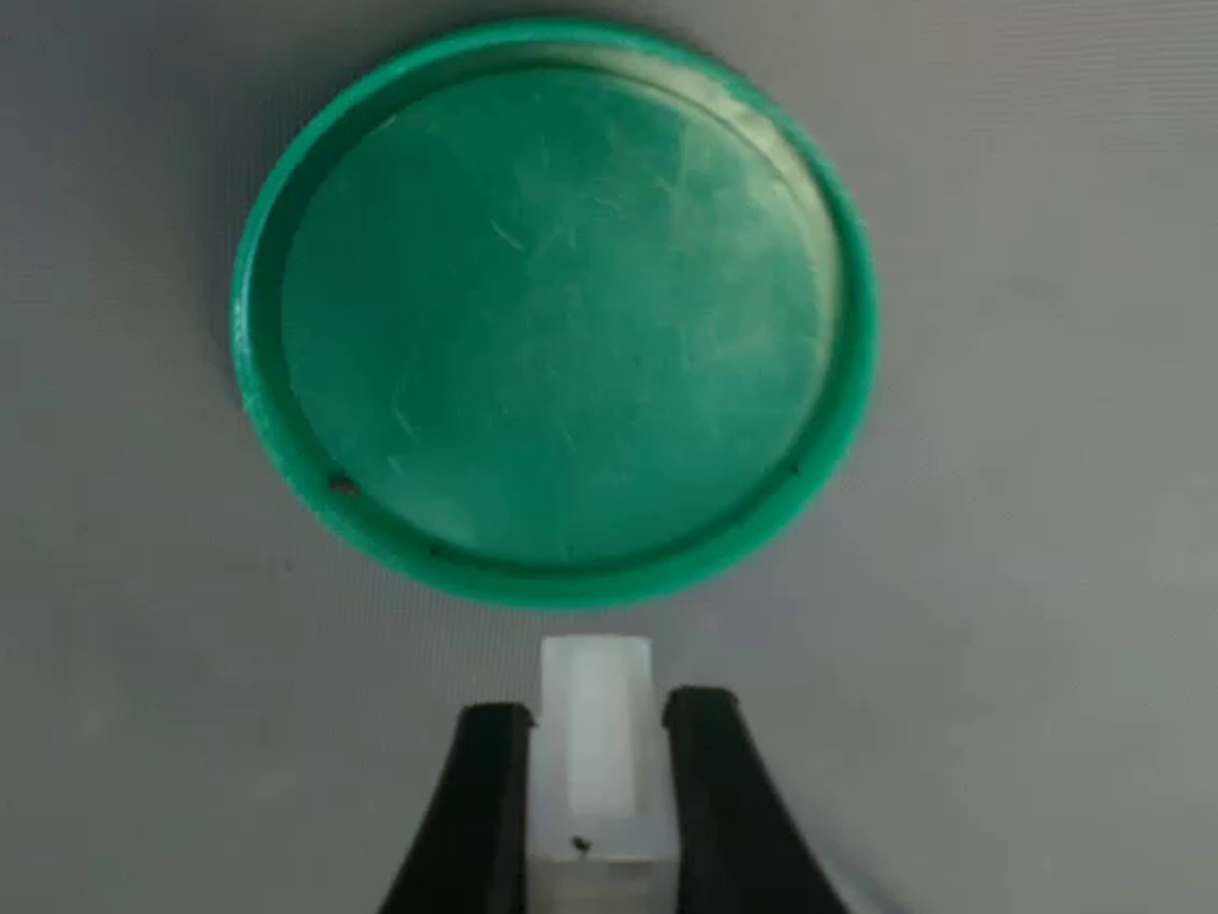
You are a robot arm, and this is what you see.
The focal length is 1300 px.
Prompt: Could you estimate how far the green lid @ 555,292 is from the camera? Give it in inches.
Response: 6.9

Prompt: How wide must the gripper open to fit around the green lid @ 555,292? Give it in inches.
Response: 3.4

